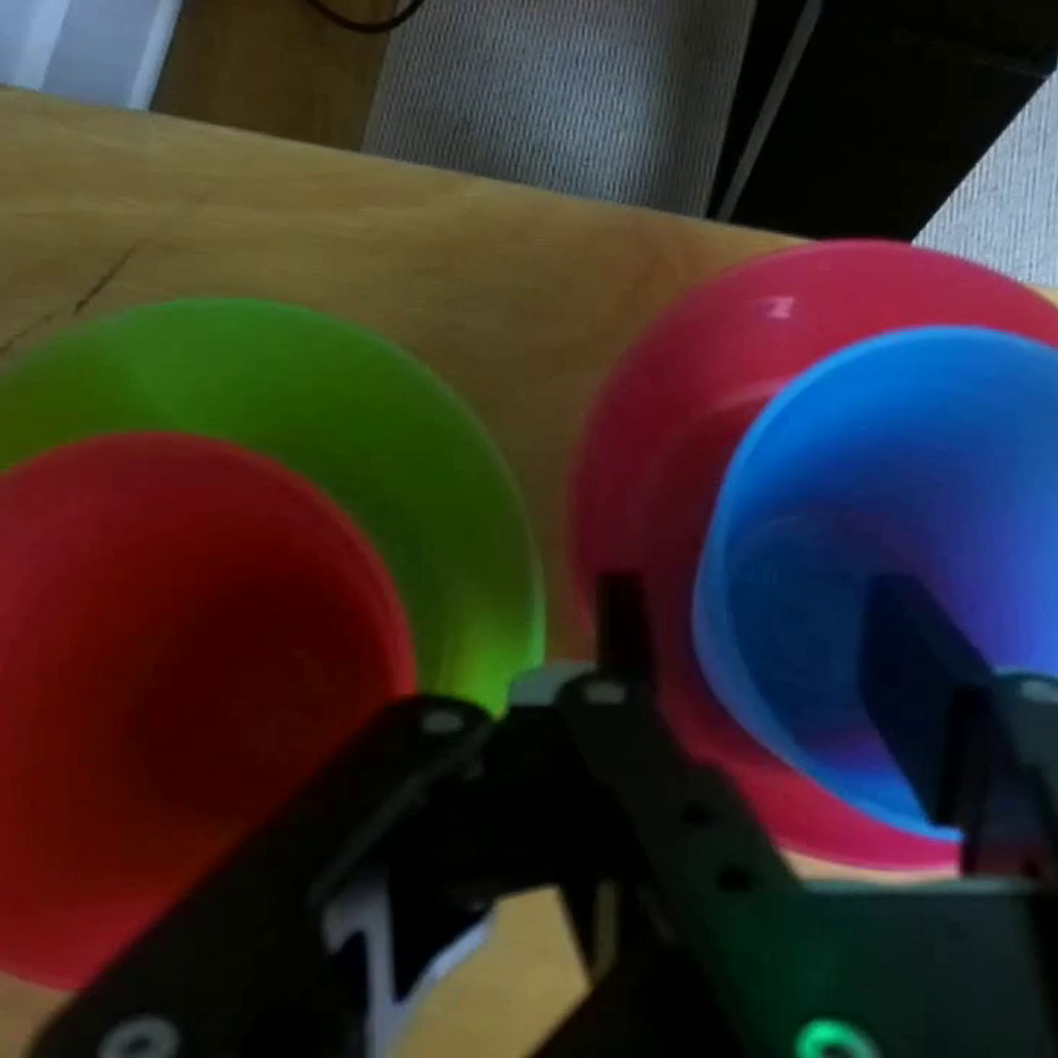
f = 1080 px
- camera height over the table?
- Approximately 240 millimeters
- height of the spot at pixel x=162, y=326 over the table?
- Approximately 44 millimeters
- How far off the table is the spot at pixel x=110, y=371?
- Approximately 39 millimeters
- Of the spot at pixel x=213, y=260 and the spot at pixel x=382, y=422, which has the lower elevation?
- The spot at pixel x=213, y=260
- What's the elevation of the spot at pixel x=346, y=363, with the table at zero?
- Approximately 41 millimeters
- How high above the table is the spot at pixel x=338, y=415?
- Approximately 27 millimeters
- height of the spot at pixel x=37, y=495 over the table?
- Approximately 84 millimeters
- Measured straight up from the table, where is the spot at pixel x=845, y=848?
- Approximately 43 millimeters
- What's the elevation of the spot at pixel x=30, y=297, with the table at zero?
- Approximately 0 millimeters
